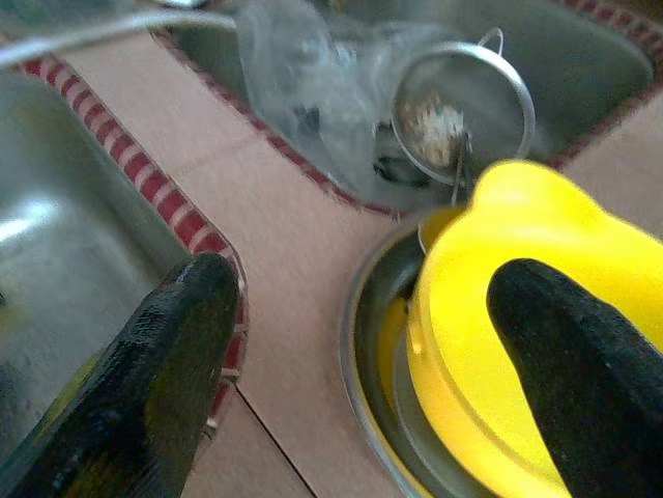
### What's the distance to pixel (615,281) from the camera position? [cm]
Approx. 16.5 centimeters

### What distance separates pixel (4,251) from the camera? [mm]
Approx. 372 millimeters

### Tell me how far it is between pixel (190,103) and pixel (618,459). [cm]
Approx. 29.3 centimeters

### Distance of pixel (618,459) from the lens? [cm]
Approx. 6.1 centimeters

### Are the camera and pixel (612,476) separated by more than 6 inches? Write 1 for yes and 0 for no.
0

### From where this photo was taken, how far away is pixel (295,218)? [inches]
Approx. 9.1 inches

